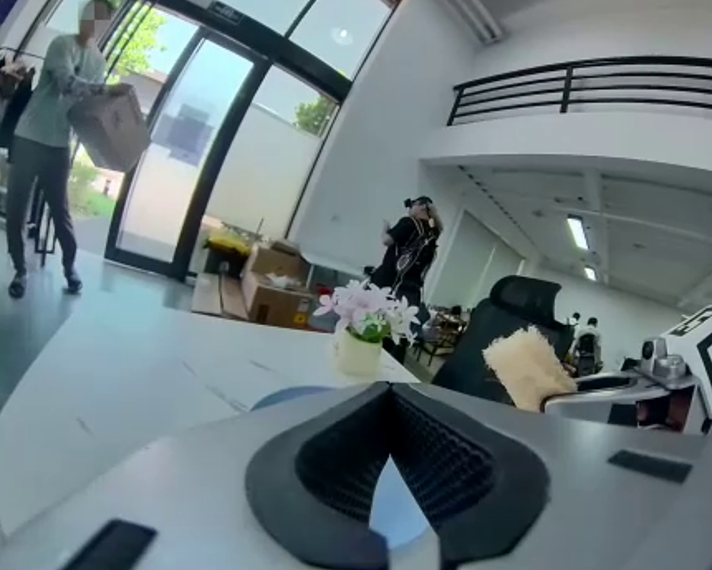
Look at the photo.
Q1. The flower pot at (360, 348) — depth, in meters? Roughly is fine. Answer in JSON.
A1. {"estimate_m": 0.5}

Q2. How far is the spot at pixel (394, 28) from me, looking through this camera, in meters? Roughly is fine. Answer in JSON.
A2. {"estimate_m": 2.2}

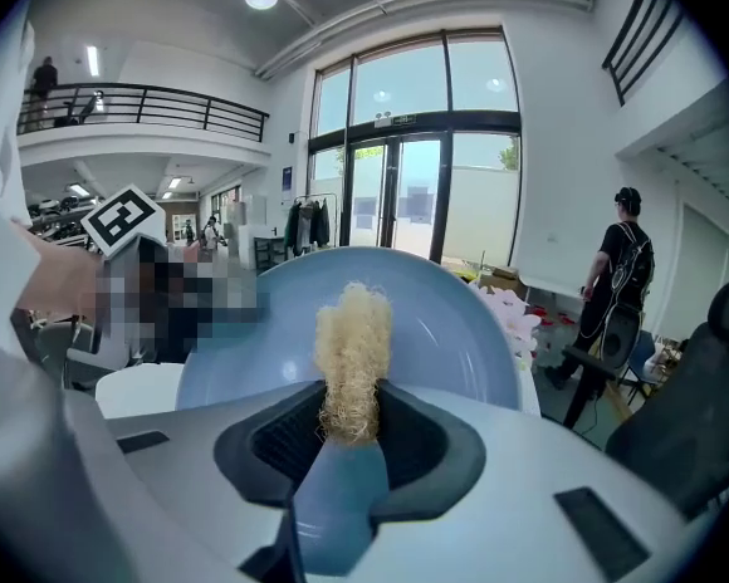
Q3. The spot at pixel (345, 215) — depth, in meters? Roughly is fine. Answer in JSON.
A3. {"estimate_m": 3.1}

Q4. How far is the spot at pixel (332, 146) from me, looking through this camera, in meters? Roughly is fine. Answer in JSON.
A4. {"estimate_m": 2.8}

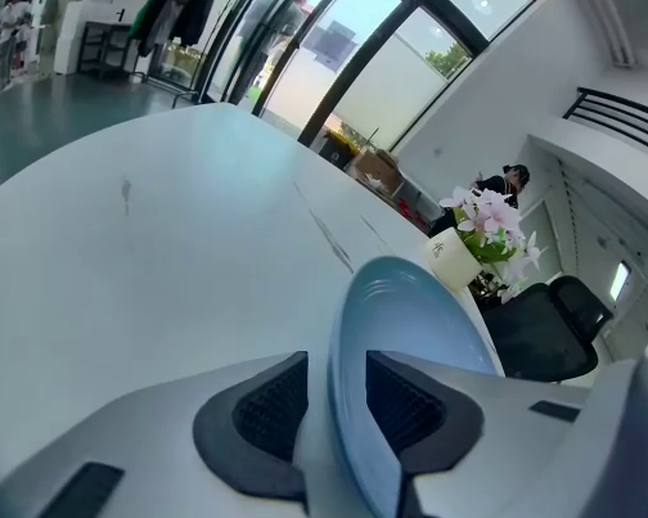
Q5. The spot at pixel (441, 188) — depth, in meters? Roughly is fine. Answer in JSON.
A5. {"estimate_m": 2.2}

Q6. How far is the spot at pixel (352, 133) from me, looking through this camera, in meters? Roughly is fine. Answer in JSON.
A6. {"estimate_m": 2.1}

